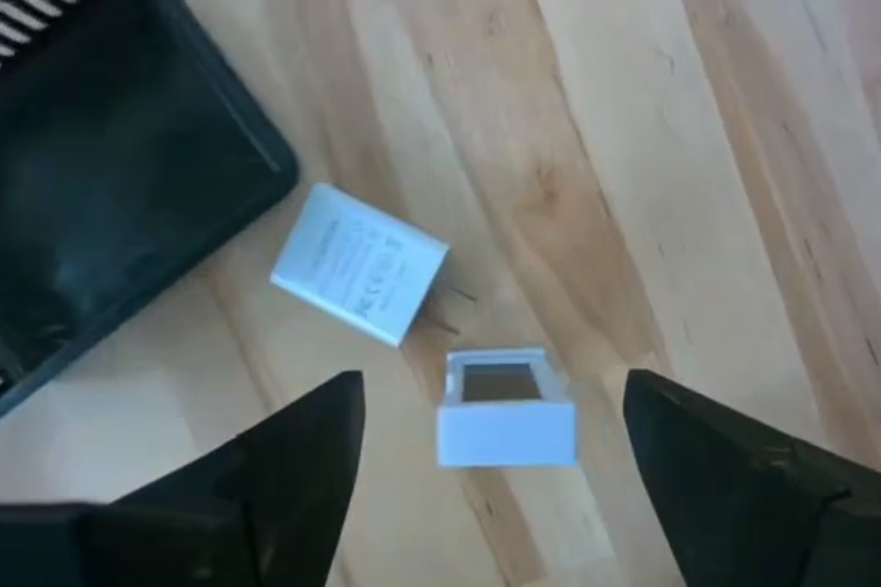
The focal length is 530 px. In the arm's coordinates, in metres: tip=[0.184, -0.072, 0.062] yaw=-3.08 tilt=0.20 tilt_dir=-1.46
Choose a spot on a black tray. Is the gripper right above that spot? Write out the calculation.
Black tray: pixel (110, 160)
Where the gripper would land: (482, 320)
Offset right in the image ≈ -0.128 m
Offset up in the image ≈ 0.057 m
Image right, in the arm's axes = (cos(yaw), sin(yaw)) = (cos(-3.08), sin(-3.08)) = (-0.998, -0.062)
Image up, in the arm's axes = (-sin(yaw), cos(yaw)) = (0.062, -0.998)
Move = offset right × image right + offset up × image up = -0.128 × (-0.998, -0.062) + 0.057 × (0.062, -0.998) = (0.131, -0.049) m
New position = tip + move = (0.184, -0.072) + (0.131, -0.049) = (0.315, -0.121) m
Length of the move = √(0.131² + (-0.049)²) = 0.140 m
Lined up (within 0.02 m)? 0.140 ≥ 0.02, so no
